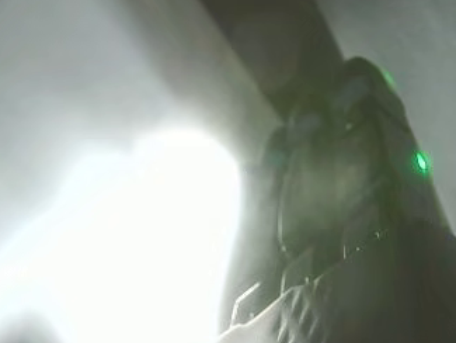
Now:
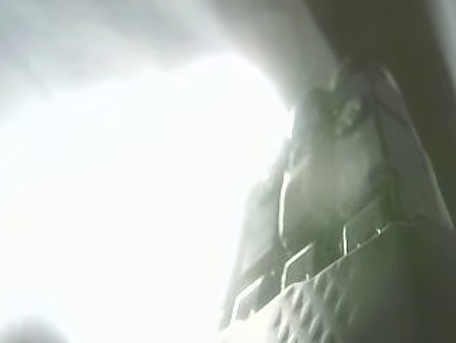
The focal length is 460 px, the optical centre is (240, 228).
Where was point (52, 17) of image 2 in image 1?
[33, 107]
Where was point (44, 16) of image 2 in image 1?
[26, 106]
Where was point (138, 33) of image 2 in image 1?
[109, 116]
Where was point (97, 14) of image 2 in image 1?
[73, 103]
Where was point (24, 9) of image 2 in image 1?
[8, 101]
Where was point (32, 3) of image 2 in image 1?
[16, 96]
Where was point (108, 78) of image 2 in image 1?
[85, 155]
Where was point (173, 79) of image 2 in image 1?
[142, 152]
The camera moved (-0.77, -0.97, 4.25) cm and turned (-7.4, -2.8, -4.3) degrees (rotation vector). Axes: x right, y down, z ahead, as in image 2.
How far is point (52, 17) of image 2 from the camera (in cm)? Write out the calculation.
In image 1: (33, 107)
Lens distortion: small
With the camera's turn undone = (33, 107) rotated by (7.4, 2.8, 4.3) degrees = (63, 29)
Shift in y = 29 - 17 = 12 px
Pixels from centre = 29 - 228 = -199 px
Depth = (focal length * move down - pixels from centre * move ahead) / shift = (460 * (-0.97) - (-199) * 4.25) / 12 = (-446.2 - (-845.75)) / 12 = 399.55 / 12 = 33.3 cm
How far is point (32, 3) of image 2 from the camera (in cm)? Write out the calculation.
In image 1: (16, 96)
Lens distortion: small
With the camera's turn undone = (16, 96) rotated by (7.4, 2.8, 4.3) degrees = (46, 16)
Shift in x = 46 - 32 = 14 px
Pixels from centre = 46 - 240 = -194 px
Depth = (focal length * move right - pixels from centre * move ahead) / shift = (460 * (-0.77) - (-194) * 4.25) / 14 = (-354.2 - (-824.5)) / 14 = 470.3 / 14 = 33.6 cm
